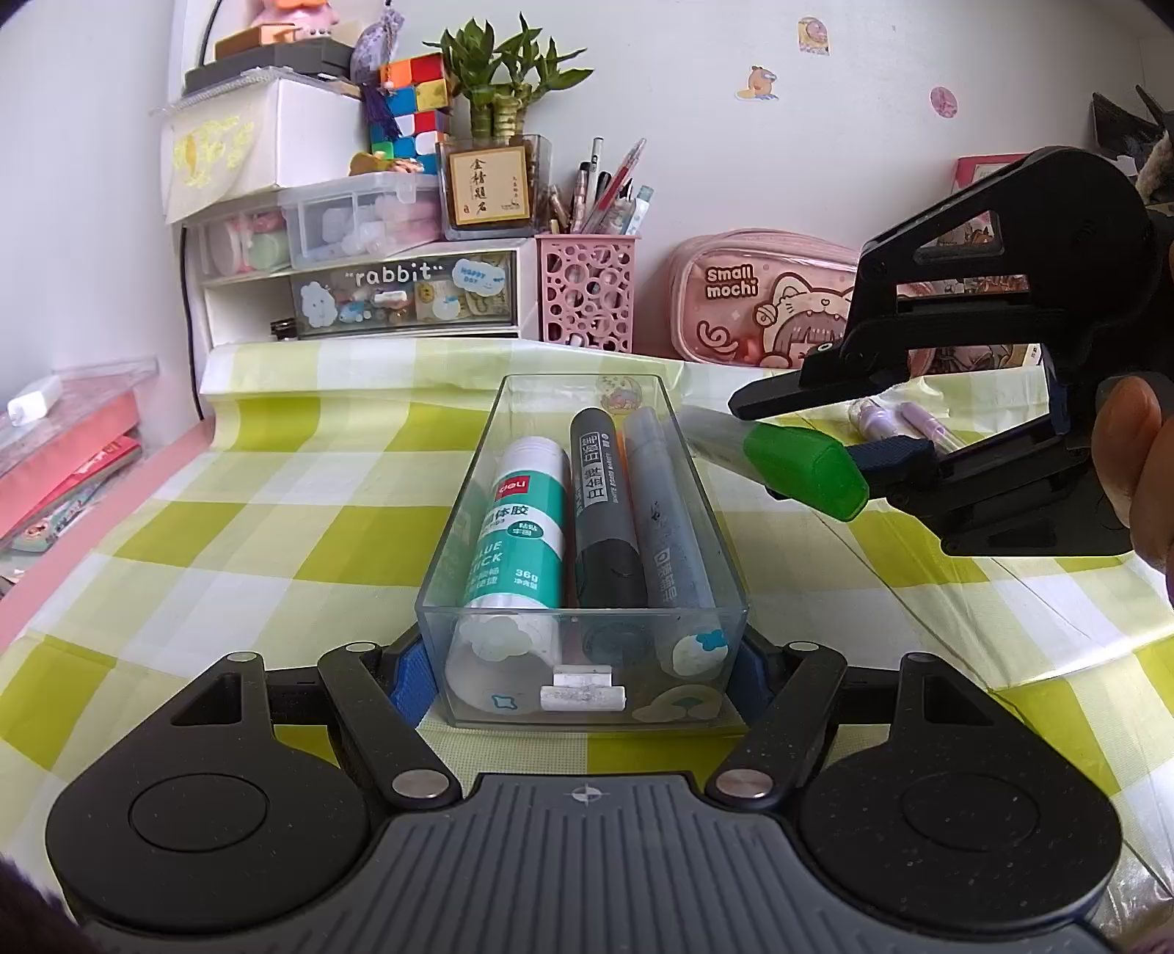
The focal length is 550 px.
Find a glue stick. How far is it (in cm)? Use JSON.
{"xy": [503, 657], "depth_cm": 11.8}
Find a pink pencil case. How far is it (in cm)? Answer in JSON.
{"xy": [752, 296], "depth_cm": 35.5}
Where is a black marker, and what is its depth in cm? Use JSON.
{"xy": [609, 571], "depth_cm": 14.1}
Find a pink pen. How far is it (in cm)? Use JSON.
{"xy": [910, 412], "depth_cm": 31.8}
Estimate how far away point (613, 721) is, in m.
0.128
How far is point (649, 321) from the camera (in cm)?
44.0
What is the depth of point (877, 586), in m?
0.182
